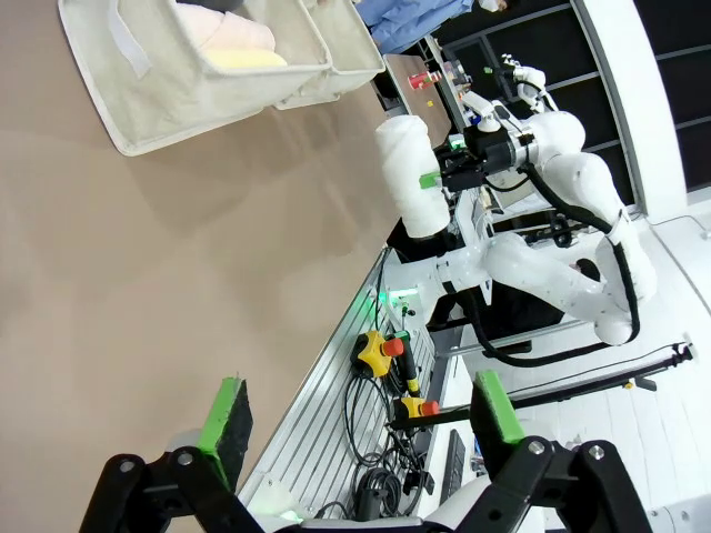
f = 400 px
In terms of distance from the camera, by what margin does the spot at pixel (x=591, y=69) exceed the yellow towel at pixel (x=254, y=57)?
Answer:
2921 millimetres
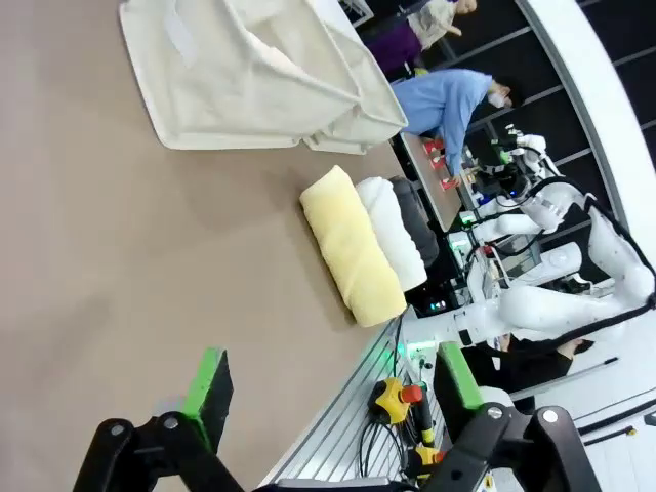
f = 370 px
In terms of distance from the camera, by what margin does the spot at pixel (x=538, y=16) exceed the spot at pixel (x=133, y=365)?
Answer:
2914 millimetres
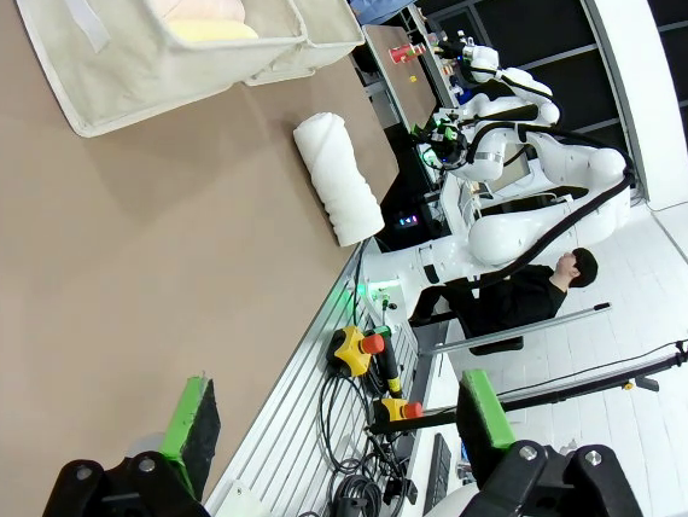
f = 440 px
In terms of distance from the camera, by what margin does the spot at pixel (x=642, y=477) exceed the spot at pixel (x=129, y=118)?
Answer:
1603 millimetres
